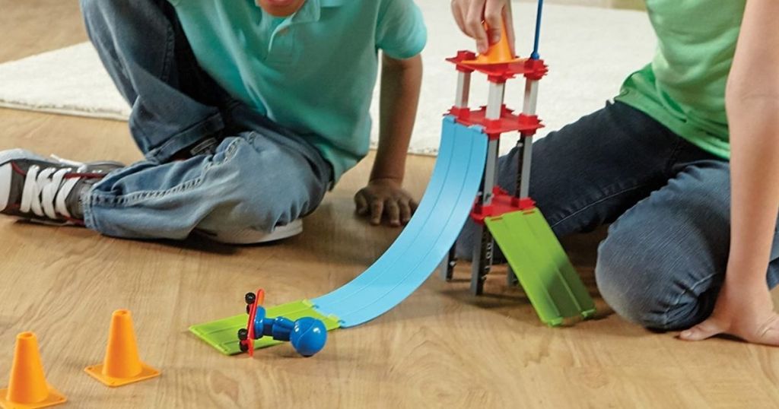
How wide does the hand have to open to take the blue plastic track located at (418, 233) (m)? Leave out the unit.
0.062
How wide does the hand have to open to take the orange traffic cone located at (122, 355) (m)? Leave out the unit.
0.081
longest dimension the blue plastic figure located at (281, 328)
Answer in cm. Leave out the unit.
9.3
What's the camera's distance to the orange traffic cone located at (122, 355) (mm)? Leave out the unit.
1790
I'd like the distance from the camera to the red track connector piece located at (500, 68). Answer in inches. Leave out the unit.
79.6
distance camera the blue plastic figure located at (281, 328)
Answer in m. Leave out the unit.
1.876
